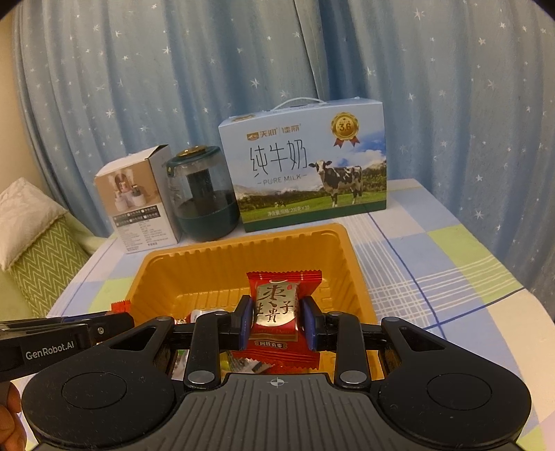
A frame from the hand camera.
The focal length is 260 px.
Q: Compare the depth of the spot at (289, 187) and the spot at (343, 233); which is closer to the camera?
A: the spot at (343, 233)
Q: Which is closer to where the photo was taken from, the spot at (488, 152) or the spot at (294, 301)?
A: the spot at (294, 301)
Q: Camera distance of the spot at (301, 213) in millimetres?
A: 468 mm
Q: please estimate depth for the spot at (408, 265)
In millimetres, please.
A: 334 mm
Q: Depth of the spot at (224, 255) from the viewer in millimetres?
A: 329 mm
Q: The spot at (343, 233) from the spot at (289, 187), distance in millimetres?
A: 175 mm
